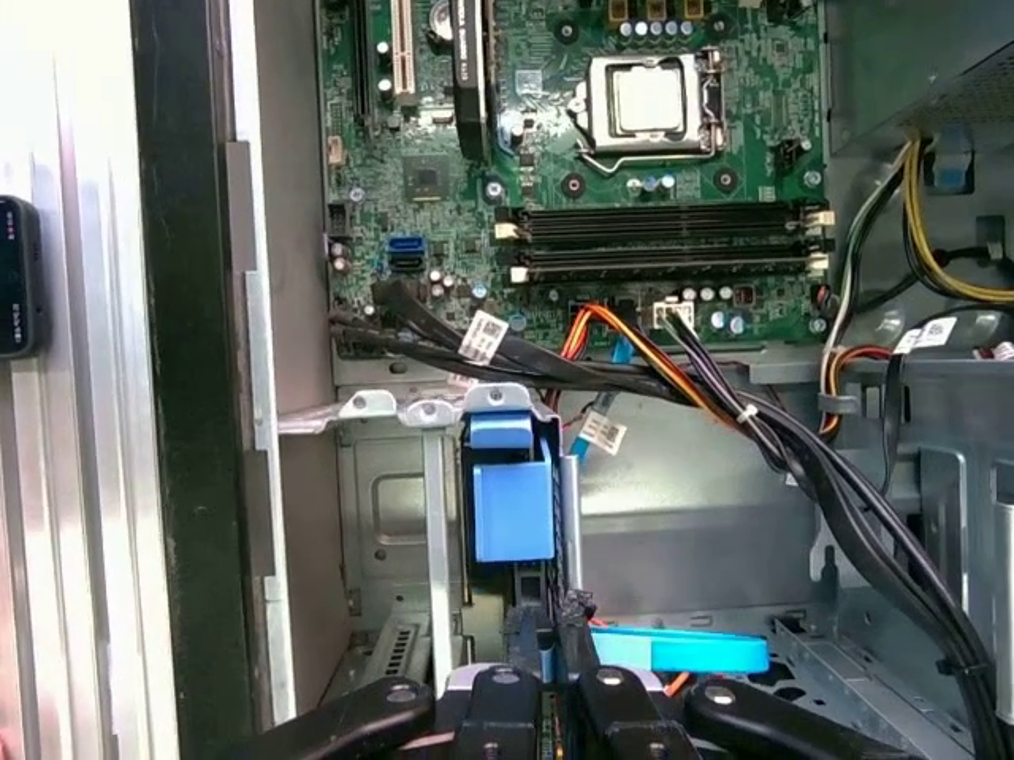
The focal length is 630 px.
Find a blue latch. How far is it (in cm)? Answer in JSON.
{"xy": [625, 648], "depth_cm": 16.1}
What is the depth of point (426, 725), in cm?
10.3
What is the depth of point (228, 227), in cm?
15.0
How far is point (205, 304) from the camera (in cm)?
14.7
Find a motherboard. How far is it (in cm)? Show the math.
Position in the image: (541, 159)
Edges: (328, 174), (823, 174)
Size in the image = 823 − 328 = 495 px
True size ≈ 24.1 cm
Distance = focal length × true size ÷ size in the image = 630 × 24.1 ÷ 495 = 30.7 cm
